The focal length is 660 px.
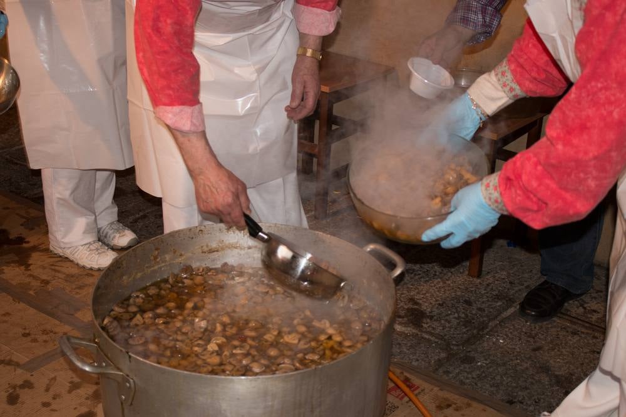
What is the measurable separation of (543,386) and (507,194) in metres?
1.15

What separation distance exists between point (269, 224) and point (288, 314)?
0.24 metres

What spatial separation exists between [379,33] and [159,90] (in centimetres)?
200

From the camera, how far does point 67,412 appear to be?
1.85 metres

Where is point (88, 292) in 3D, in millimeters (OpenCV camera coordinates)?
(-852, 321, 2523)

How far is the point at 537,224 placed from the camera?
1.29 metres

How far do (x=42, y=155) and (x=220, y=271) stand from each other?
121 cm

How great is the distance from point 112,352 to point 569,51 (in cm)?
111

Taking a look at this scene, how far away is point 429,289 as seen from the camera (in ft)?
8.98

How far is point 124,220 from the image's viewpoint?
3219mm

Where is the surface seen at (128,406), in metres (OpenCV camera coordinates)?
(-0.35, 0.38, 1.27)

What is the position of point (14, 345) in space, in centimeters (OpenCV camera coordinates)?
(-96, 44, 213)

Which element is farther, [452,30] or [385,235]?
[452,30]

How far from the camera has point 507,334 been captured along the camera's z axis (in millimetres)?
2475

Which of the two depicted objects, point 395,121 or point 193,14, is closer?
point 193,14

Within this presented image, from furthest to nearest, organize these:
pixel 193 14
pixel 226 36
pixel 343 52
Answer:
pixel 343 52, pixel 226 36, pixel 193 14

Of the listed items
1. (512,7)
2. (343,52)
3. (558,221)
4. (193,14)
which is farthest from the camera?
(343,52)

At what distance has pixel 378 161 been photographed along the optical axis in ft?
5.44

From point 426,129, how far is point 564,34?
0.47 m

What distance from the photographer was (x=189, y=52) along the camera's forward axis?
5.11 feet

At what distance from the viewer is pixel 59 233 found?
2.74 metres

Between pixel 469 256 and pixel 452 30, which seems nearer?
pixel 452 30

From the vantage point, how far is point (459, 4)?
2252 mm
